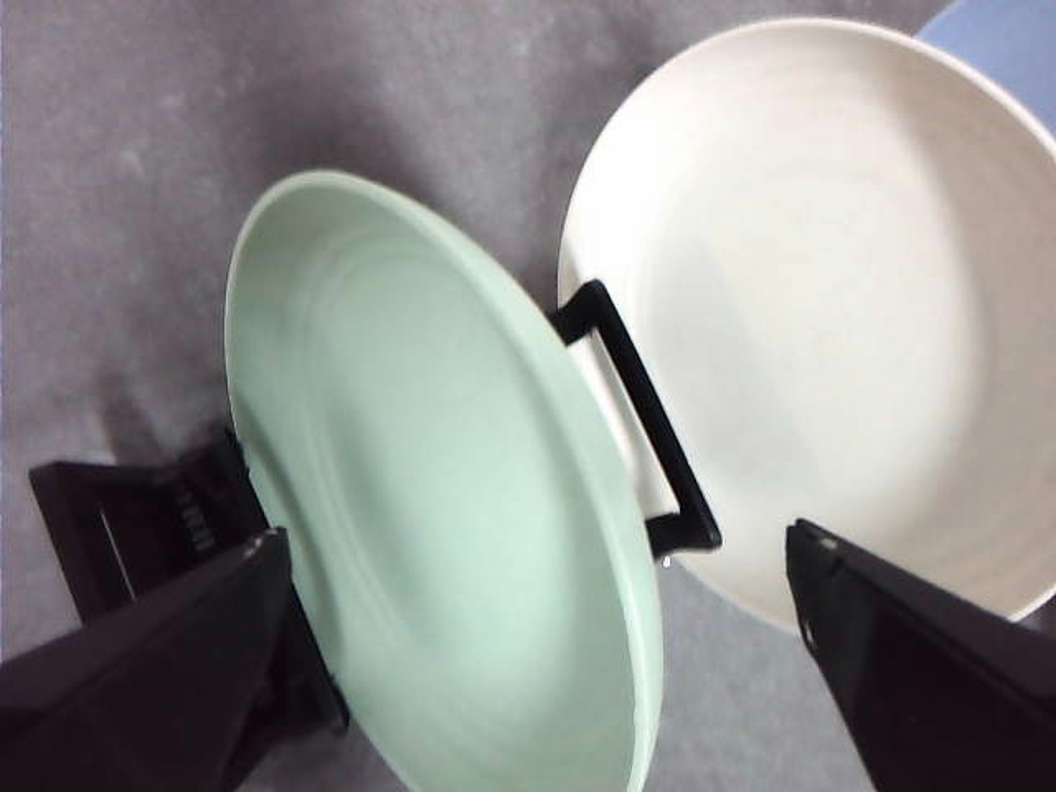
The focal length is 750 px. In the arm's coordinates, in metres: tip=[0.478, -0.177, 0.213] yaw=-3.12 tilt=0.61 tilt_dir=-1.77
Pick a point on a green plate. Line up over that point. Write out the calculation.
Green plate: pixel (431, 513)
Spot straight below the gripper: (493, 559)
Gap right in the image ~ -0.018 m
Gap up in the image ~ 0.015 m
Image right, in the arm's axes = (cos(yaw), sin(yaw)) = (cos(-3.12), sin(-3.12)) = (-1.000, -0.022)
Image up, in the arm's axes = (-sin(yaw), cos(yaw)) = (0.022, -1.000)
Move = gap right * image right + gap up * image up = -0.018 * (-1.000, -0.022) + 0.015 * (0.022, -1.000) = (0.018, -0.015) m
New position = tip + move = (0.478, -0.177) + (0.018, -0.015) = (0.496, -0.192) m
Length of the move = sqrt(0.018**2 + (-0.015)**2) = 0.023 m
Lined up before moving (within 0.02 m)? 0.023 >= 0.02, so no
